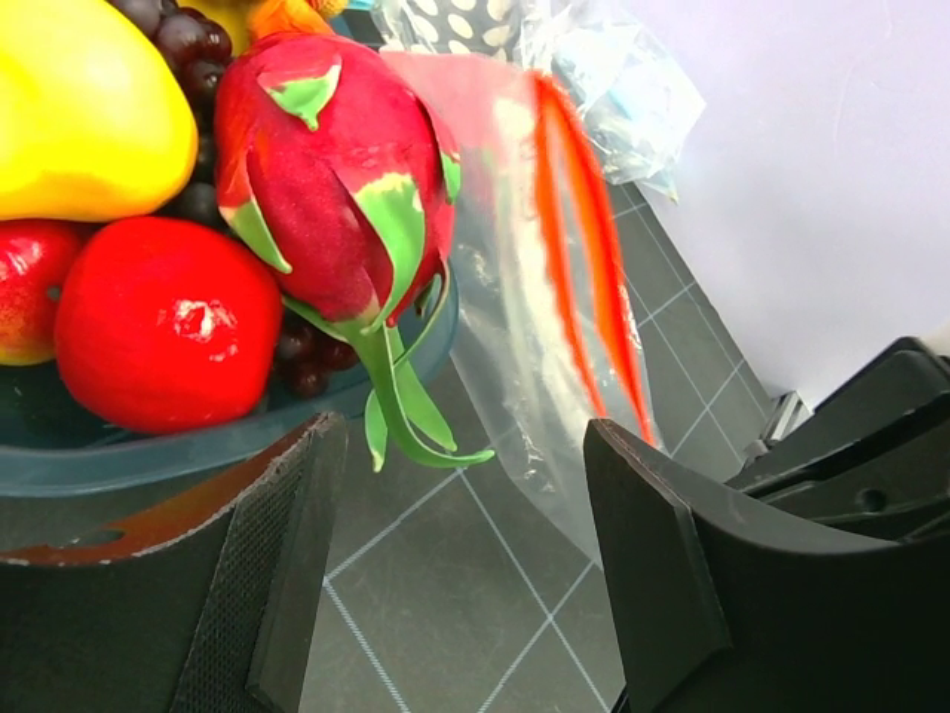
[request] what is distance of the yellow fruit seen at column 82, row 104 to the camera
In inches, please. Digits only.
[reply] 6.7
[request] what is distance of the red tomato seen at column 171, row 320 to the camera
In inches, please. Digits only.
[reply] 7.3
[request] Tell me whether the red tomato seen at column 171, row 320 is left or right of the end effector.
[reply] left
